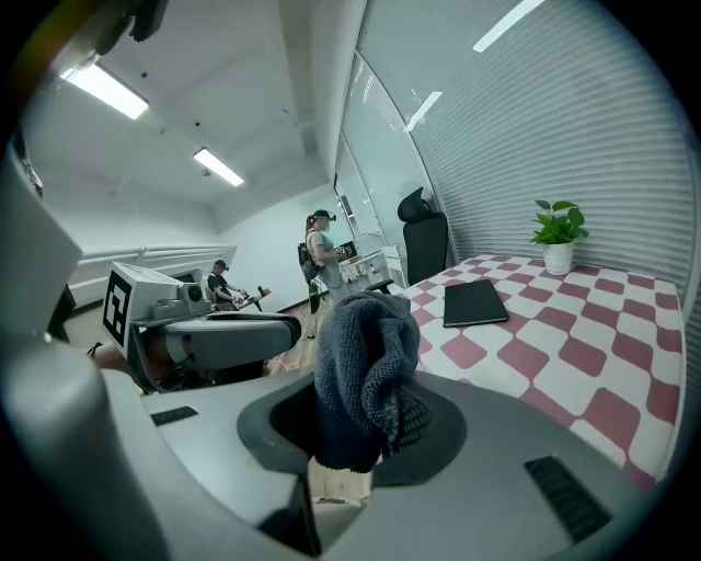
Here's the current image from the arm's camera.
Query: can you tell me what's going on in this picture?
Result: a gripper is holding a knitted item next to a table with a checkered cover, a potted plant and a dark flat notebook, while two people stand or work further back in a white room.
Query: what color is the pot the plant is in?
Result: the pot is white.
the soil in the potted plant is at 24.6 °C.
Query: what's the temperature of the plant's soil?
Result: the soil is at 24.6 °c.
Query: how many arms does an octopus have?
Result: an octopus has eight arms.
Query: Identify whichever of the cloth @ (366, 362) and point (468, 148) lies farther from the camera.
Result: Point (468, 148)
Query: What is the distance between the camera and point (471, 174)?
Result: 0.59 metres
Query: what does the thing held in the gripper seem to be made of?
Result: it looks like knitted yarn or wool.
